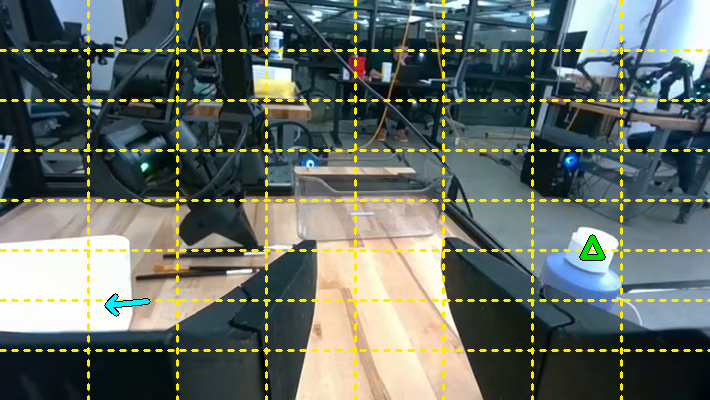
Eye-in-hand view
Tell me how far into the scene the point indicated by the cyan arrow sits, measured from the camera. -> 34.0 centimeters
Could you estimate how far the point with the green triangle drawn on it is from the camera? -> 24.4 centimeters
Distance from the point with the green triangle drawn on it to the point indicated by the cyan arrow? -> 41.4 centimeters
